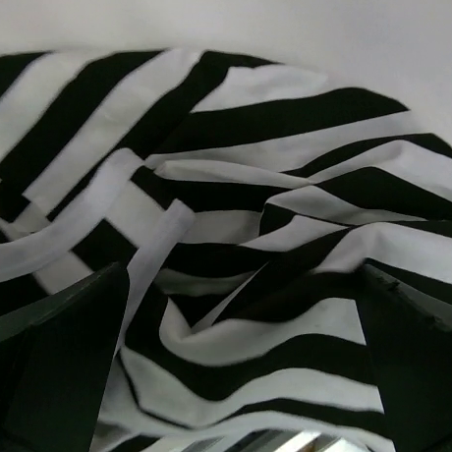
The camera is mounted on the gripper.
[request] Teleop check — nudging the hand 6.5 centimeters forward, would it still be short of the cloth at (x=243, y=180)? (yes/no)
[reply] no
